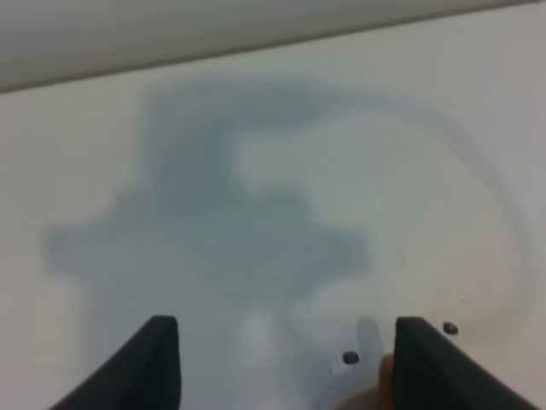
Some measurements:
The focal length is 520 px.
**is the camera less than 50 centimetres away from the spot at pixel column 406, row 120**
yes

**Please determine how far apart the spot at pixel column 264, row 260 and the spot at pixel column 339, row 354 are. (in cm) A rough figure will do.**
~7 centimetres

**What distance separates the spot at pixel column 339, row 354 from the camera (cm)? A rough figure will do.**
~31 centimetres

